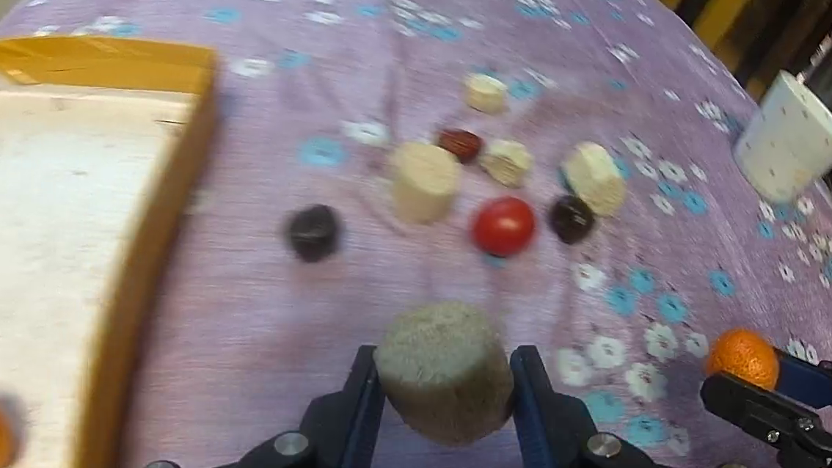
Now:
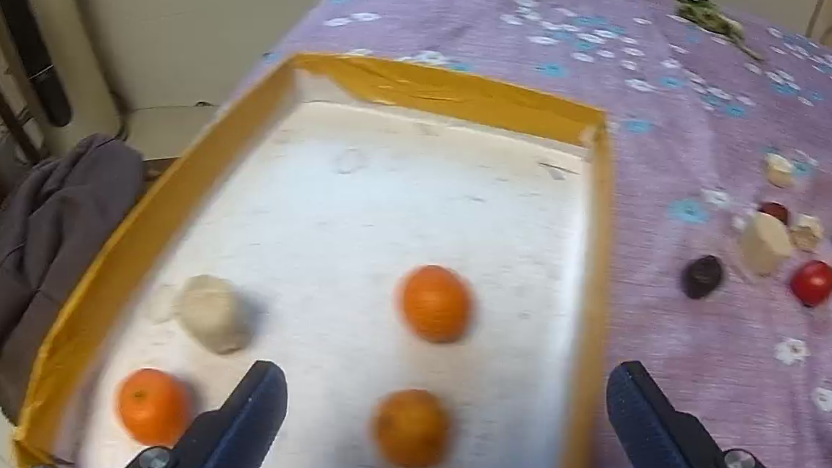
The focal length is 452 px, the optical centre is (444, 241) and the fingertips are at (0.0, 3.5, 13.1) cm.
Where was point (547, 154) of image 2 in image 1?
[167, 109]
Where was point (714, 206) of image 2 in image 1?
[355, 141]
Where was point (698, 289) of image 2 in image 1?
[309, 249]
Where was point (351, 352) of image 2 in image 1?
out of view
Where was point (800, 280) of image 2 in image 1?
[484, 224]
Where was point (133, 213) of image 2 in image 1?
out of view
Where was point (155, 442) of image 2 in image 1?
out of view
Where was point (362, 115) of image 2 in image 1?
[15, 100]
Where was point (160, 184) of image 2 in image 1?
out of view
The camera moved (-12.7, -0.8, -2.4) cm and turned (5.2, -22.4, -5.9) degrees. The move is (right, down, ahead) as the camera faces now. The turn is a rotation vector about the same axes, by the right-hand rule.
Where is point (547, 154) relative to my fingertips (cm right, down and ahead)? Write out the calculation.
Match in image 1: (167, 109)
Lens distortion: too large to triangulate
Depth ≈ 29.8 cm
Right of the camera ≈ 7.0 cm
Down from the camera ≈ -5.9 cm
From the fingertips = (right, down, depth) − fingertips = (7.0, -5.9, 29.8) − (0.0, 3.5, 13.1) = (7.0, -9.4, 16.7) cm
Between the fingers? no
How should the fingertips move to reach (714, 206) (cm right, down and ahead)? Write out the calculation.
Match in image 1: (355, 141)
Lens distortion: too large to triangulate
Depth ≈ 25.8 cm
Right of the camera ≈ 17.7 cm
Down from the camera ≈ -2.3 cm
From the fingertips = (right, down, depth) − fingertips = (17.7, -2.3, 25.8) − (0.0, 3.5, 13.1) = (17.7, -5.8, 12.7) cm
Between the fingers? no
